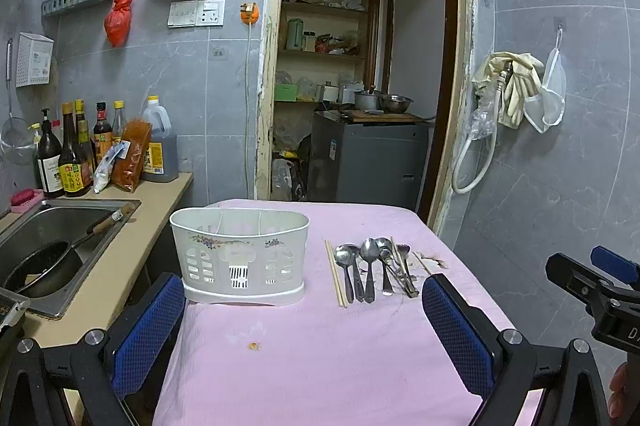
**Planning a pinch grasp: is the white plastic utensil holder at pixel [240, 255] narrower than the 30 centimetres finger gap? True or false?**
True

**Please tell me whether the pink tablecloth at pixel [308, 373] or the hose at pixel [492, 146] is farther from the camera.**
The hose

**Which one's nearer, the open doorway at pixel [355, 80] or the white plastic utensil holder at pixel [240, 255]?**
The white plastic utensil holder

